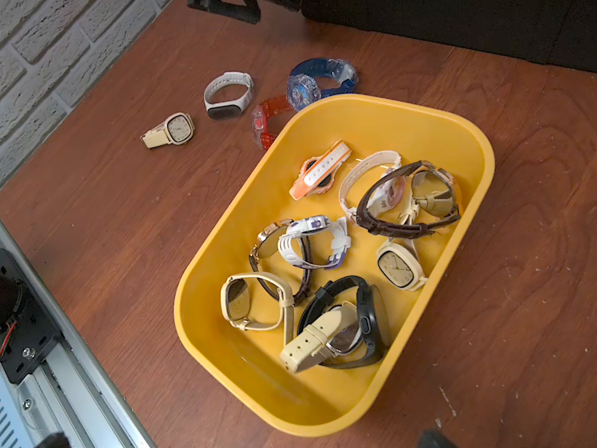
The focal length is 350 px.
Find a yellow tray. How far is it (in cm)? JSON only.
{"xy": [311, 403], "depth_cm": 26.4}
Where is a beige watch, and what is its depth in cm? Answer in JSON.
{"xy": [174, 132], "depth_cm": 45.3}
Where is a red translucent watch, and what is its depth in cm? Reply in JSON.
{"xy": [277, 104], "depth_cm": 39.8}
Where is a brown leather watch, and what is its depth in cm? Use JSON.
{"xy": [408, 231], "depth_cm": 25.6}
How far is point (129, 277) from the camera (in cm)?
39.0
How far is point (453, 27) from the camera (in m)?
0.351
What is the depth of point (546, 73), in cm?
31.8
